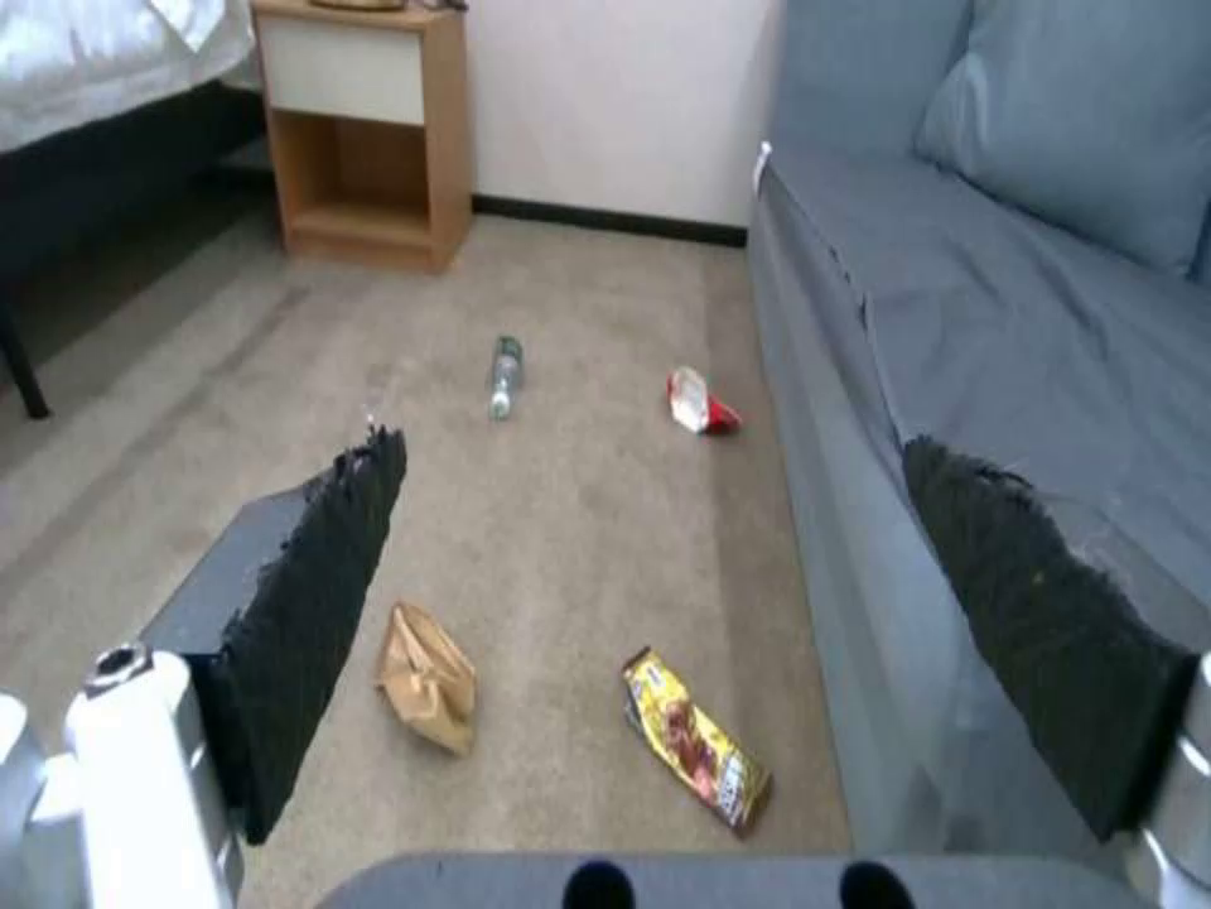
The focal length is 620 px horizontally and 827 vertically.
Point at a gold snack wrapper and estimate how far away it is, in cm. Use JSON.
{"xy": [700, 753], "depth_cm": 73.6}
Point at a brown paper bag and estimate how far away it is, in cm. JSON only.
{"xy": [427, 677], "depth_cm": 70.4}
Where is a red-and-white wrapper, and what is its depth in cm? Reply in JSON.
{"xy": [700, 412], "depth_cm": 120.5}
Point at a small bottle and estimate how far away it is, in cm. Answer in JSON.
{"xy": [506, 357], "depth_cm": 123.1}
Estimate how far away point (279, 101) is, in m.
1.422
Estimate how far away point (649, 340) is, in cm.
146.0
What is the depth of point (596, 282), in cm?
165.3
